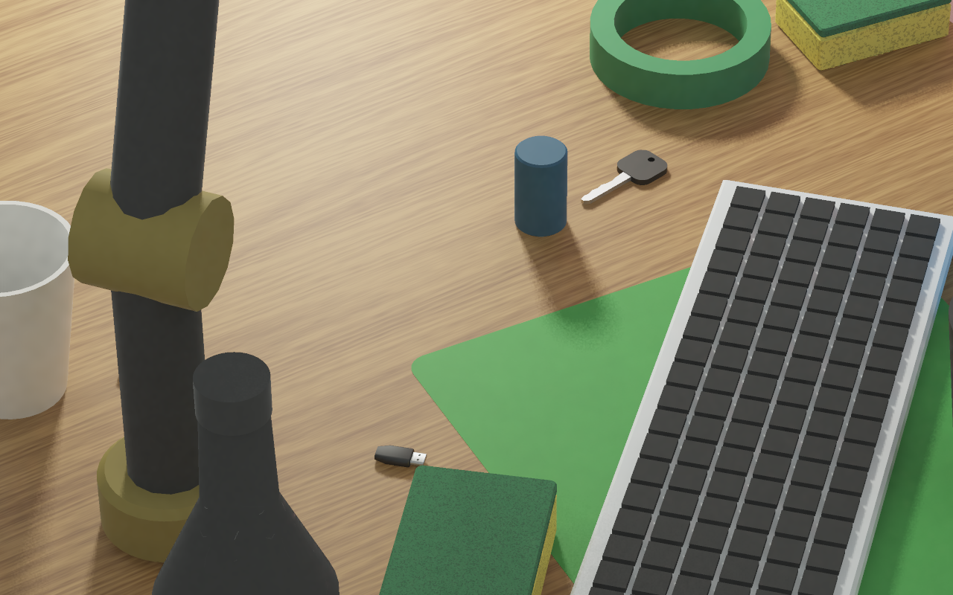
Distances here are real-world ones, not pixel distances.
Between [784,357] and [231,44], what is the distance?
425 mm

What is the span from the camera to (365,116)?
2024 millimetres

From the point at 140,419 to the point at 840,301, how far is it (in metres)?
0.39

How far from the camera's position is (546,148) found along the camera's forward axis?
1.92 meters

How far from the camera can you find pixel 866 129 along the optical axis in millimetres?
2012

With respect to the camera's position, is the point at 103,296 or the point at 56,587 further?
the point at 103,296

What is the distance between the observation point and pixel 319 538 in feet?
5.76

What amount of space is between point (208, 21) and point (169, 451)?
225 mm

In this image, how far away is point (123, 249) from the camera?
163.2cm

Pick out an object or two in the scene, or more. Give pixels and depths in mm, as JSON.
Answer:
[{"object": "key", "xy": [633, 171], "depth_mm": 1977}]

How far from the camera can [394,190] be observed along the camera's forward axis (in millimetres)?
1971

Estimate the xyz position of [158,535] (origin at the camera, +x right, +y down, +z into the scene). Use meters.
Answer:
(-0.152, 0.114, 1.727)

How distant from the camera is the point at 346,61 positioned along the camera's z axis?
2066 millimetres

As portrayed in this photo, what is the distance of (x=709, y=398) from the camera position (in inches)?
71.22

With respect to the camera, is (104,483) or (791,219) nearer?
(104,483)

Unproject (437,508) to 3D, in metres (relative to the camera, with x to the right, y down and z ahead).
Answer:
(-0.019, 0.101, 1.724)

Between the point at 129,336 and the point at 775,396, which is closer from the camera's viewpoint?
the point at 129,336

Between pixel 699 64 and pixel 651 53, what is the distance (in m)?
0.06
